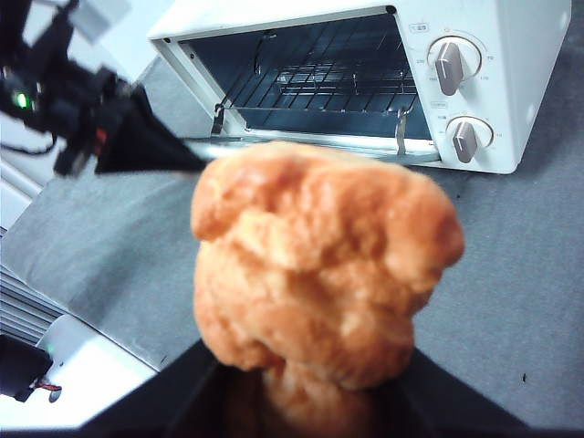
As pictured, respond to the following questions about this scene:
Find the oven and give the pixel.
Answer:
[365, 82]

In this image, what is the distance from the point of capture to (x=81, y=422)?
17.84 inches

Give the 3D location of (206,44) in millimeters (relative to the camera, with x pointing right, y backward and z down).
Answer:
(-107, -479, -201)

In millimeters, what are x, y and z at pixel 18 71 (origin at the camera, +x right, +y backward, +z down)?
(-227, -333, -118)

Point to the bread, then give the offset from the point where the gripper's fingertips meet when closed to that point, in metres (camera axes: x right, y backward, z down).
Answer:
(319, 284), offset (0.003, 0.051, -0.018)

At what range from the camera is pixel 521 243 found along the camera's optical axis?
1.153 feet

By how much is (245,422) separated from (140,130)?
341mm

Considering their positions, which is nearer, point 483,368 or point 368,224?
point 368,224

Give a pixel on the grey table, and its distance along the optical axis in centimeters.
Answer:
[511,302], 32.9 centimeters

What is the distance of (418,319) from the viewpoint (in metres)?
0.353

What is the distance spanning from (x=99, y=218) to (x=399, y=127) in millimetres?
508

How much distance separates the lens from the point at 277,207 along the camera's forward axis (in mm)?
72

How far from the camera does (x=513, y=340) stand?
0.314 metres

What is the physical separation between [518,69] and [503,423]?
29.7cm

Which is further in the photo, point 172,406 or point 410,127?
point 410,127

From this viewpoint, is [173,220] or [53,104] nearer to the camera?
[53,104]

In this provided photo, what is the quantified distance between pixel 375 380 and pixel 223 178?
4.6 cm

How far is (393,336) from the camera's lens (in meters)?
0.074

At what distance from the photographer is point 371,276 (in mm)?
73

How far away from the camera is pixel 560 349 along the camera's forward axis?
11.70 inches
